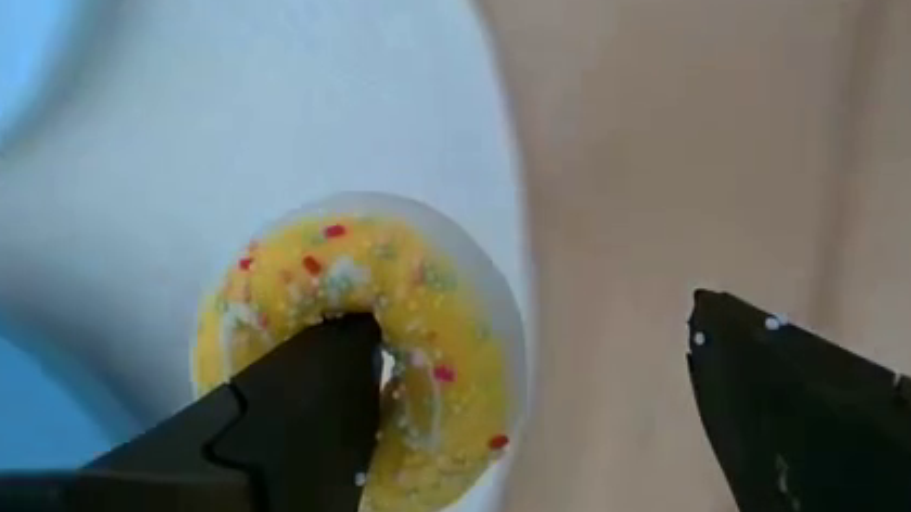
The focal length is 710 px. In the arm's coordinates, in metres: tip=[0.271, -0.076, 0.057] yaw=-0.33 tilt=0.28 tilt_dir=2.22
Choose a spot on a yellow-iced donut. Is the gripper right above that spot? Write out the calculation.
Yellow-iced donut: pixel (354, 261)
Going straight down, the gripper lands at: (528, 311)
Error right in the image ≈ -0.022 m
Error up in the image ≈ 0.012 m
Image right, in the arm's axes = (cos(yaw), sin(yaw)) = (cos(-0.33), sin(-0.33)) = (0.946, -0.324)
Image up, in the arm's axes = (-sin(yaw), cos(yaw)) = (0.324, 0.946)
Move = error right * image right + error up * image up = -0.022 * (0.946, -0.324) + 0.012 * (0.324, 0.946) = (-0.017, 0.018) m
Target = tip + move = (0.271, -0.076) + (-0.017, 0.018) = (0.254, -0.058) m
Length of the move = sqrt((-0.017)^2 + 0.018^2) = 0.025 m
Lined up (within 0.02 m)? 0.025 >= 0.02, so no
